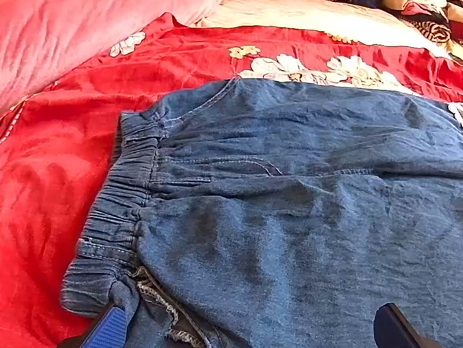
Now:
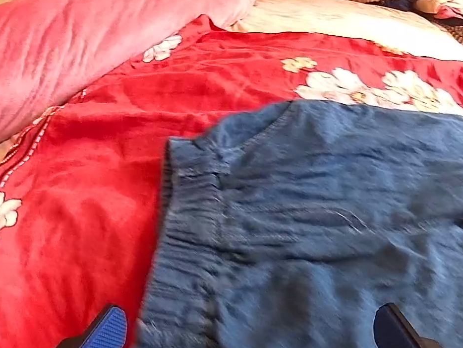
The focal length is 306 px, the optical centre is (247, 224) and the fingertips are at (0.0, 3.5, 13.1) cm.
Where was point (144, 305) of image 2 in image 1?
[85, 227]
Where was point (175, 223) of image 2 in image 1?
[116, 170]
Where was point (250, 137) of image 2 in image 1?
[189, 110]
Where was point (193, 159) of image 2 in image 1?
[138, 127]
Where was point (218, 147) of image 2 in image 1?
[161, 118]
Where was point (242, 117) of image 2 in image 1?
[183, 94]
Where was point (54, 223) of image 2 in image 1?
[24, 184]
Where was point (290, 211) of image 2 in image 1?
[214, 162]
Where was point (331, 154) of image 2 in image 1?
[256, 118]
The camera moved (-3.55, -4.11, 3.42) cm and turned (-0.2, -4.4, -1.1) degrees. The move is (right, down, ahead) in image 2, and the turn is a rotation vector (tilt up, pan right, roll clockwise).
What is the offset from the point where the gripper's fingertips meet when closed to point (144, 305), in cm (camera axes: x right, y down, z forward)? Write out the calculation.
Match in image 1: (85, 227)
Lens distortion: large, but it has little effect on this depth
Without the rotation = (85, 227) rotated by (0.2, 4.4, 1.1) degrees = (114, 223)
Parallax in y = 223 − 305 = -82 px
Pixels from centre = 223 − 224 = -1 px
Depth = (focal length × move down − pixels from centre × move ahead) / parallax = (306 × (-4.11) − (-1) × 3.42) / (-82) = (-1257.66 − (-3.42)) / (-82) = -1254.24 / (-82) = 15.3 cm
Right of the camera ≈ -5.5 cm
Down from the camera ≈ 4.4 cm
Offset = (right, down, depth) − fingertips = (-5.5, 4.4, 15.3) − (0.0, 3.5, 13.1) = (-5.5, 0.9, 2.2) cm
Between the fingers? no
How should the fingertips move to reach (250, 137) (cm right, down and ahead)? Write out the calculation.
Match in image 1: (189, 110)
Lens distortion: too large to triangulate
Depth ≈ 25.4 cm
Right of the camera ≈ 0.2 cm
Down from the camera ≈ -7.4 cm
Offset = (right, down, depth) − fingertips = (0.2, -7.4, 25.4) − (0.0, 3.5, 13.1) = (0.2, -10.9, 12.3) cm
Between the fingers? no
